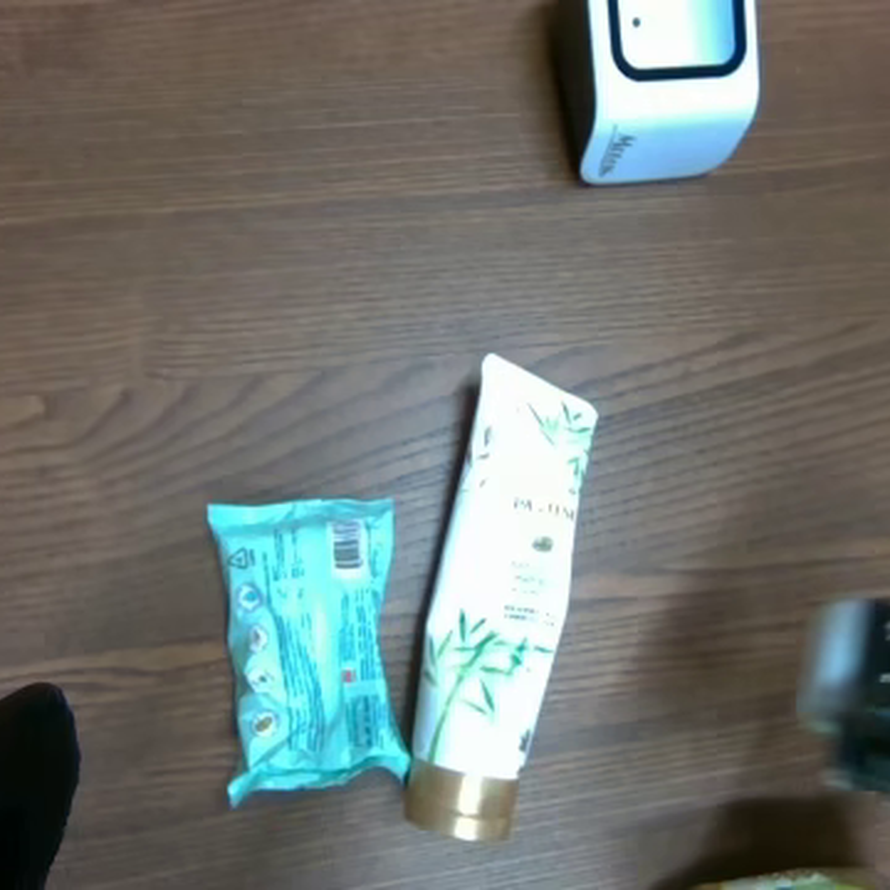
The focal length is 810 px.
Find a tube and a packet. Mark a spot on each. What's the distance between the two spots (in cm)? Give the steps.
Tube: pixel (498, 601), depth ≈ 36.1 cm
Packet: pixel (307, 547), depth ≈ 36.8 cm
Offset in the image plane ≈ 9.0 cm
Depth offset = 36.8 - 36.1 = 0.7 cm
Total distance = √(offset in the image plane² + depth offset²) = √(9.0² + 0.7²) = 9.0 cm
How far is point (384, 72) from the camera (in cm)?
43.8
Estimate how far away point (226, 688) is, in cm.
36.7
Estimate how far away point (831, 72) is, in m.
0.491
